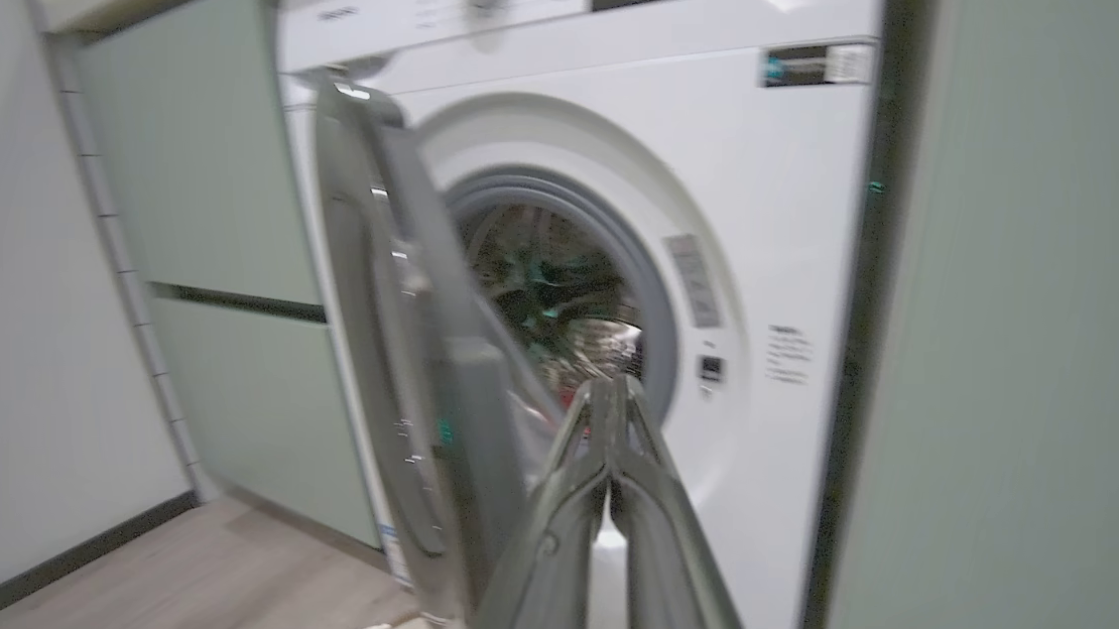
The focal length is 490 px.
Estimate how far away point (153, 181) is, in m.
0.74
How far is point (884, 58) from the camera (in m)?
0.33
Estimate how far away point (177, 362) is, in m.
0.93
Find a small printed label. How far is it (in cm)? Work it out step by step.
Position in the image: (820, 63)
Edge pixels: (762, 67), (873, 62)
Apparent span = √((873 - 762)² + (67 - 62)²) = 111 px
True span ≈ 7.4 cm
Distance from the camera = focal length · true span / apparent span = 490 · 7.4 / 111 = 32.7 cm
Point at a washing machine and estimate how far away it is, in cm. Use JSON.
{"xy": [578, 111], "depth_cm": 42.5}
